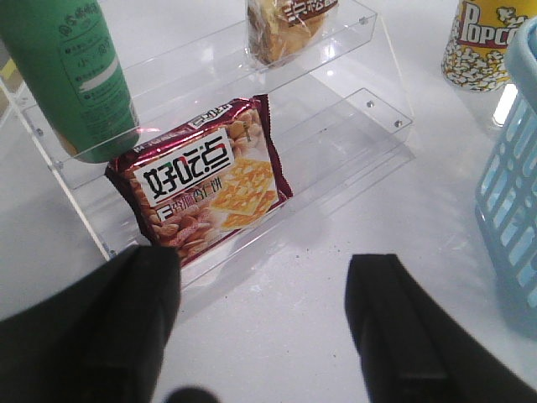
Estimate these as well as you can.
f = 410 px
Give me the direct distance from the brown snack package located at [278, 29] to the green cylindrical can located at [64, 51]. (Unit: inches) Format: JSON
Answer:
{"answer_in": 7.4}
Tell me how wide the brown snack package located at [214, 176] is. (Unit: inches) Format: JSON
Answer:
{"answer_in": 5.3}
